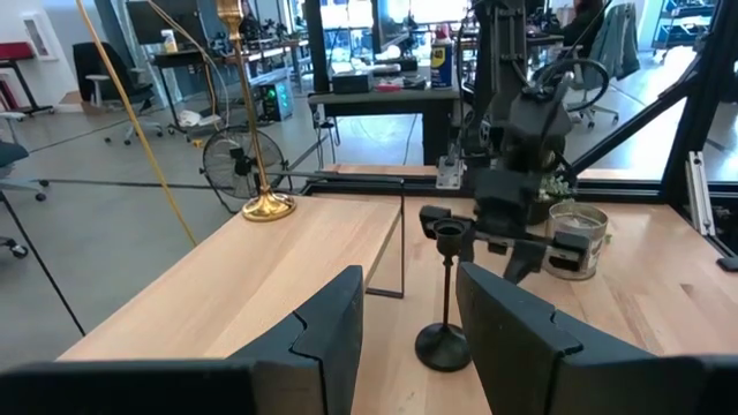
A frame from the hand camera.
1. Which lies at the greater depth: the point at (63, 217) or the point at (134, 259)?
the point at (63, 217)
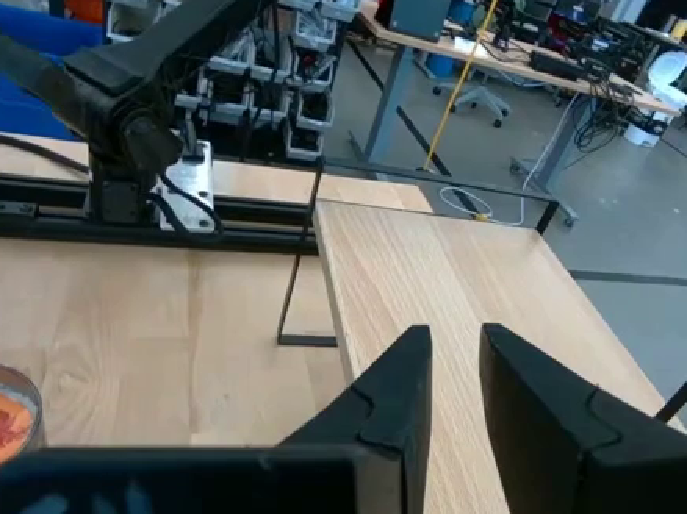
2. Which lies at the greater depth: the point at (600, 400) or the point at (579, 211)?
the point at (579, 211)
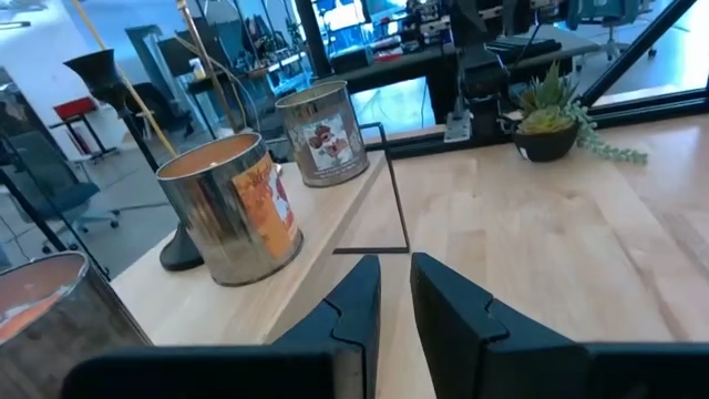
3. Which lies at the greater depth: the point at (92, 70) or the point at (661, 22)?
the point at (661, 22)
